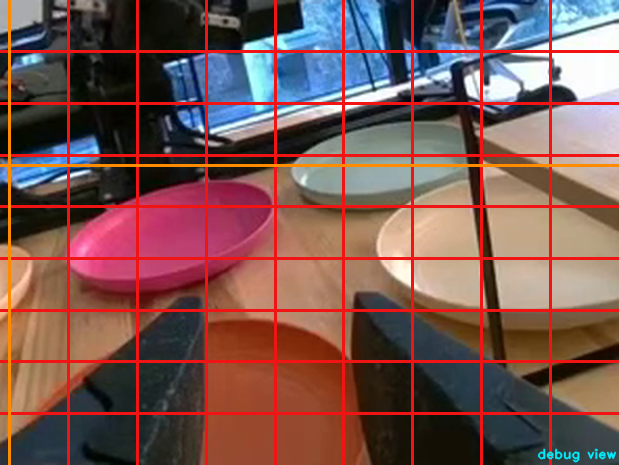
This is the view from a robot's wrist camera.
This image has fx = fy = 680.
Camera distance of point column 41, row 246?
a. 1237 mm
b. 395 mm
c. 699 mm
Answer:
c
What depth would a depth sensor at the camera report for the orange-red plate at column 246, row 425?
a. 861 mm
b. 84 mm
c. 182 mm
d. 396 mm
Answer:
d
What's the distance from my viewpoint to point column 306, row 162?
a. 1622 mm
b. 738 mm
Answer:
b
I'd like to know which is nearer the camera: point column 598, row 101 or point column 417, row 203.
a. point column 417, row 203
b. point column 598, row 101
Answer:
b
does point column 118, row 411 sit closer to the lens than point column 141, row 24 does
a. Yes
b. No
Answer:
a
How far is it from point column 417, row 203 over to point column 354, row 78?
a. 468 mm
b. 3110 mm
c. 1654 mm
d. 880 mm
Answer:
b
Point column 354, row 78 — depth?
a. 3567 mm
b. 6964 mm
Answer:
a
